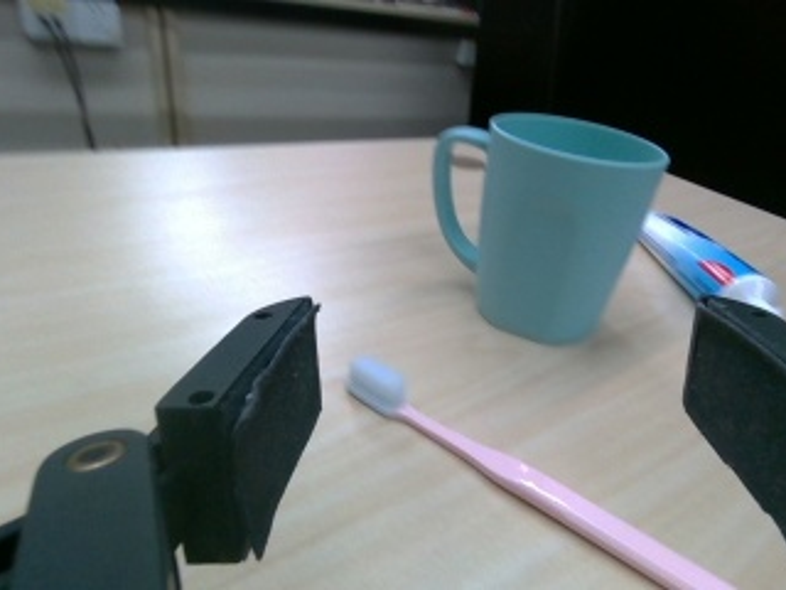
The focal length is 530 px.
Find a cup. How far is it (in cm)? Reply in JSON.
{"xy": [573, 170], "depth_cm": 22.7}
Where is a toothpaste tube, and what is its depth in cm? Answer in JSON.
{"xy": [703, 264], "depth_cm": 34.1}
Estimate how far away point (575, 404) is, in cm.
24.4
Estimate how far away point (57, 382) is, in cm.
20.7
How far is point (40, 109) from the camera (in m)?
1.133
